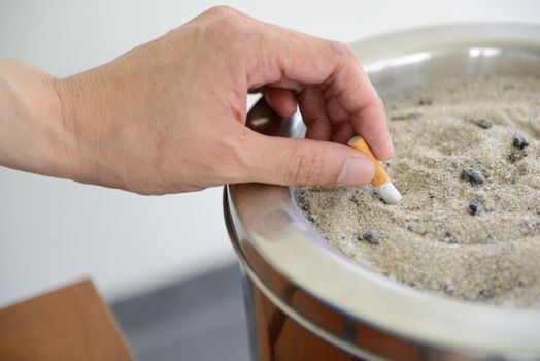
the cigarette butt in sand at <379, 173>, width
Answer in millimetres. My estimate is 7 millimetres.
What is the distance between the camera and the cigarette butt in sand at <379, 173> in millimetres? That's 429 millimetres.
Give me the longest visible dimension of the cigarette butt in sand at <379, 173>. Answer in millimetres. That's around 36 millimetres.
